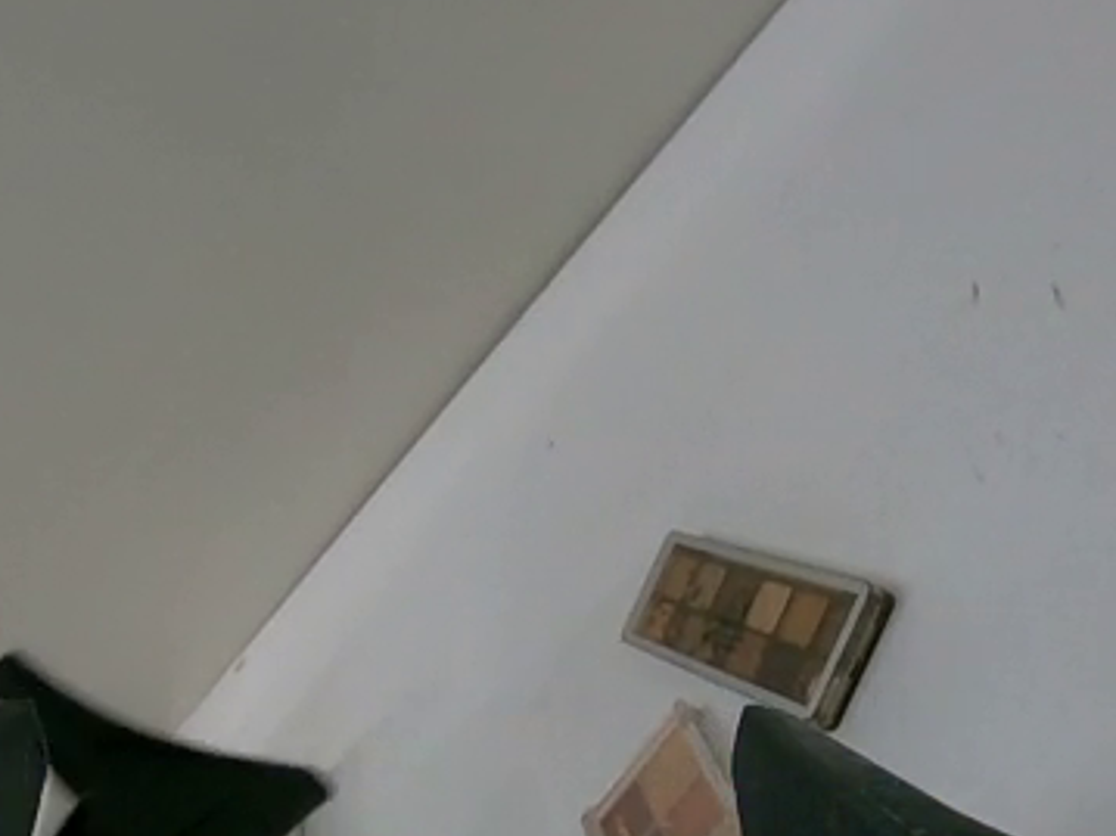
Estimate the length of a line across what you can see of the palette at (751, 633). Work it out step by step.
Real size ≈ 5.1 cm
Edge pixels: (730, 685), (783, 559)
Size in pixels = √((783 − 730)² + (685 − 559)²) = 137 px
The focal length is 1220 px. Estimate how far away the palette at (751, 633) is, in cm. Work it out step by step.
Distance from the camera = focal length × real size / size in pixels = 1220 × 5.1 / 137 = 45.4 cm
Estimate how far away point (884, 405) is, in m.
0.450
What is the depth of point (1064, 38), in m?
0.443
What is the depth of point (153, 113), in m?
0.702
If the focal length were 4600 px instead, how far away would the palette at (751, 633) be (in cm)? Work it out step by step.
Distance from the camera = focal length × real size / size in pixels = 4600 × 5.1 / 137 = 171.2 cm
